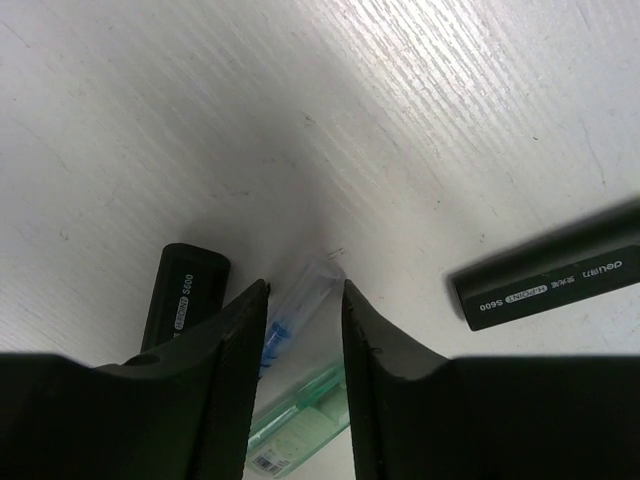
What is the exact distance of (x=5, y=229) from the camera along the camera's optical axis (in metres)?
0.14

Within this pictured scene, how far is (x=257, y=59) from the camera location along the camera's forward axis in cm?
11.6

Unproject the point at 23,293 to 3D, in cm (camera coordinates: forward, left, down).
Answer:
(15.1, 11.6, 1.9)

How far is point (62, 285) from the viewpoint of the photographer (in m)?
0.15

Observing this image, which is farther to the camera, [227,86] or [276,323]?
[276,323]

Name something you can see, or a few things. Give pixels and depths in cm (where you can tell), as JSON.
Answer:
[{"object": "clear blue pen", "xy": [318, 277]}, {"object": "pale green stick", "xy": [300, 420], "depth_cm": 17.3}]

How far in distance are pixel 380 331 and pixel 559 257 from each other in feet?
0.25

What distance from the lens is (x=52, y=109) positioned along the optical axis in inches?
4.80

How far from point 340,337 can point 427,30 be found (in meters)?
0.11

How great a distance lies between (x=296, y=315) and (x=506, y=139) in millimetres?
98

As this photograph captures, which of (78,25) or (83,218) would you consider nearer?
(78,25)

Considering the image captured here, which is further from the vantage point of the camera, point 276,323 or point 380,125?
point 276,323

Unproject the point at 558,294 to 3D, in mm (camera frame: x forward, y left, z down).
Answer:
(135, -83, 17)

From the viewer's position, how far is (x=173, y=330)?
0.465ft

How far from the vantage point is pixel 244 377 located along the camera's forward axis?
4.00 inches

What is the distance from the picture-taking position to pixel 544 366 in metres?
0.03

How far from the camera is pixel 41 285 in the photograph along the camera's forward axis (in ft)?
0.49

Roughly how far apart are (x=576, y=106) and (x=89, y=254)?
0.17m
